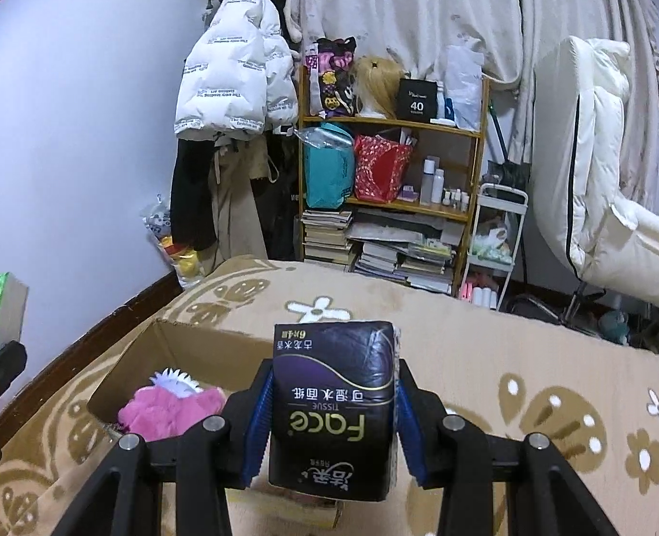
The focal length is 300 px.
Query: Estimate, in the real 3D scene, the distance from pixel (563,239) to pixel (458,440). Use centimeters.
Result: 84.1 cm
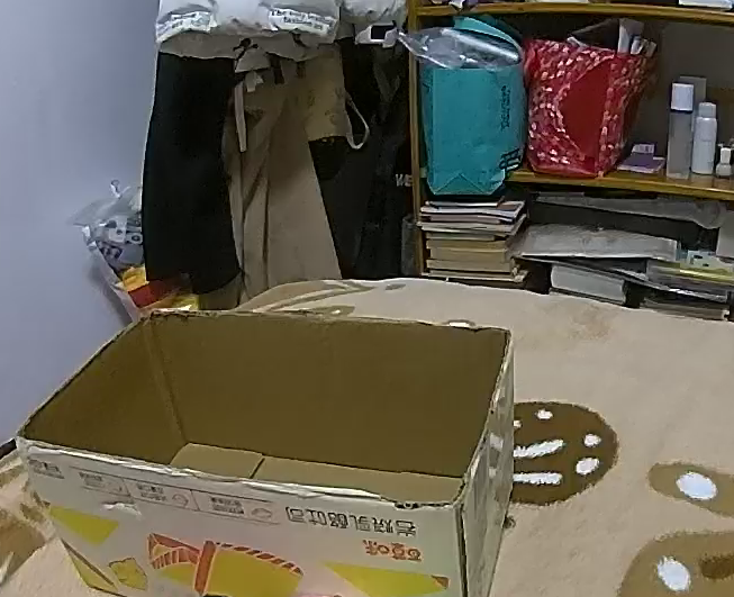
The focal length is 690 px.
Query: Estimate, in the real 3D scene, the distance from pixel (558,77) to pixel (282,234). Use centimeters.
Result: 60.0 cm
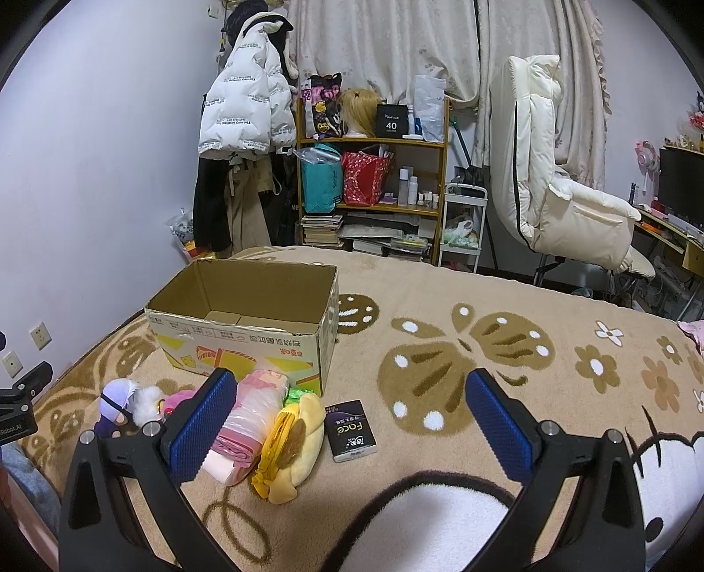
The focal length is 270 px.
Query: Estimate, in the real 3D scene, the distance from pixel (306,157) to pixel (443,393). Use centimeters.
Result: 112.9 cm
